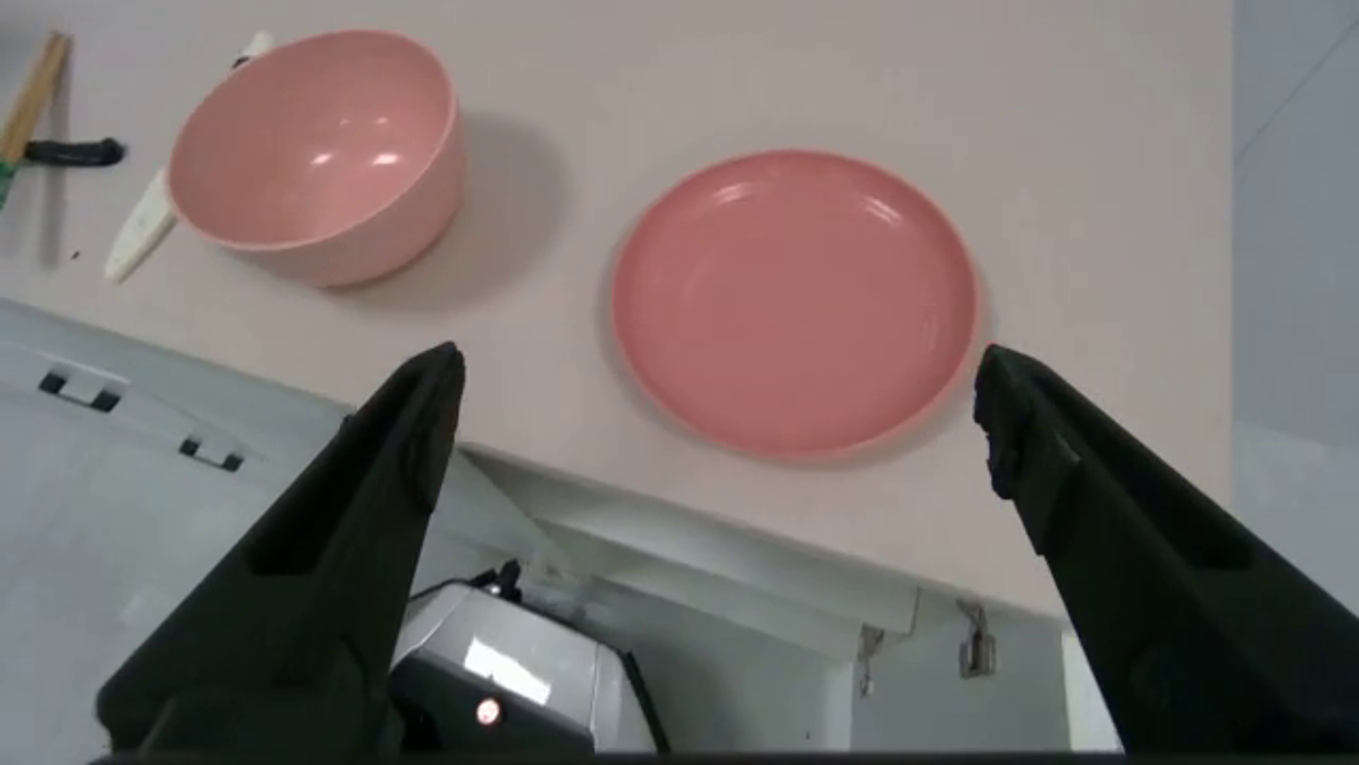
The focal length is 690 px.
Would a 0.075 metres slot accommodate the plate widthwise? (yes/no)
No
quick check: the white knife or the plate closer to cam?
Comparing how far the white knife and the plate are from the camera, the nearer is the plate.
